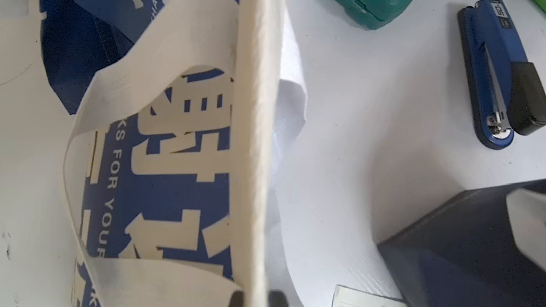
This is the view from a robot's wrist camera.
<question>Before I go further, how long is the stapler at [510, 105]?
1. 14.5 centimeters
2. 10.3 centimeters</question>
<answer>1. 14.5 centimeters</answer>
